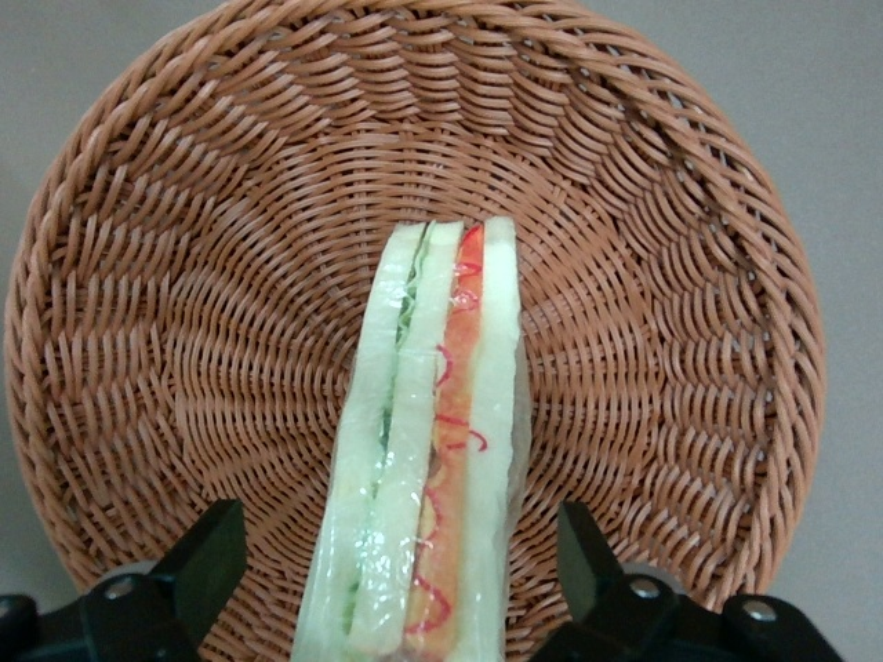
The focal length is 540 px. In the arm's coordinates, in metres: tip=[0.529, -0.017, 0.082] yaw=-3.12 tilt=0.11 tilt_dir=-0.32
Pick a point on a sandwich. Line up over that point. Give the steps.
Sandwich: pixel (429, 455)
Going straight down, the gripper lands at: (405, 509)
Gap right in the picture ≈ 0.011 m
Gap up in the picture ≈ 0.024 m
Picture right, in the arm's axes = (cos(yaw), sin(yaw)) = (cos(-3.12), sin(-3.12)) = (-1.000, -0.022)
Picture up, in the arm's axes = (-sin(yaw), cos(yaw)) = (0.022, -1.000)
Move = gap right · picture right + gap up · picture up = 0.011 · (-1.000, -0.022) + 0.024 · (0.022, -1.000) = (-0.010, -0.024) m
New position = tip + move = (0.529, -0.017) + (-0.010, -0.024) = (0.519, -0.041) m
Length of the move = √((-0.010)² + (-0.024)²) = 0.026 m
Lined up before the move (within 0.02 m)? 0.026 ≥ 0.02, so no
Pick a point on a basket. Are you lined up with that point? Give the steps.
Basket: pixel (166, 344)
Going straight down, the gripper lands at: (405, 509)
Gap right in the picture ≈ -0.120 m
Gap up in the picture ≈ 0.042 m
Picture right, in the arm's axes = (cos(yaw), sin(yaw)) = (cos(-3.12), sin(-3.12)) = (-1.000, -0.022)
Picture up, in the arm's axes = (-sin(yaw), cos(yaw)) = (0.022, -1.000)
Move = gap right · picture right + gap up · picture up = -0.120 · (-1.000, -0.022) + 0.042 · (0.022, -1.000) = (0.121, -0.039) m
New position = tip + move = (0.529, -0.017) + (0.121, -0.039) = (0.650, -0.056) m
Length of the move = √(0.121² + (-0.039)²) = 0.127 m
Lined up (within 0.02 m)? 0.127 ≥ 0.02, so no
